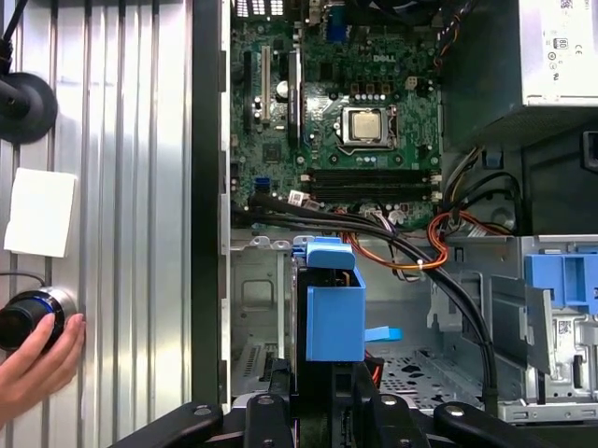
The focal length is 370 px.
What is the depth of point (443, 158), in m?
0.444
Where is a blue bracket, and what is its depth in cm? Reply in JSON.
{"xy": [570, 274], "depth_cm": 28.0}
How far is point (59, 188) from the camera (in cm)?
42.5
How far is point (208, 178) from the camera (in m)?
0.263
